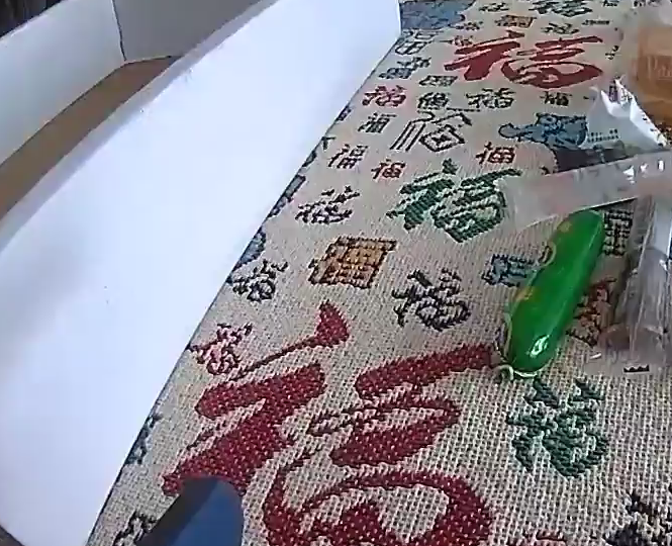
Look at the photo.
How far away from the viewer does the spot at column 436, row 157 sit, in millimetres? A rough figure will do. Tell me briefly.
359 millimetres.

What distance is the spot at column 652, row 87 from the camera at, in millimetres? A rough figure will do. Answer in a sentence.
I'd say 328 millimetres.

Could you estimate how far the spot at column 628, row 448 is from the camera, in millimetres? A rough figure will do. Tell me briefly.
190 millimetres.

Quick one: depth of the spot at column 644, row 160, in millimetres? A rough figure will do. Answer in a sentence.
I'd say 277 millimetres.

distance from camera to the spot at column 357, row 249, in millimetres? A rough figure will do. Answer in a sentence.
It's 304 millimetres away.

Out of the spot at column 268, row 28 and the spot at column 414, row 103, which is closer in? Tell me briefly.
Going with the spot at column 268, row 28.

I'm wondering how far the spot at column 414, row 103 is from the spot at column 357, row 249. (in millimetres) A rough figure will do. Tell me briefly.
Around 159 millimetres.

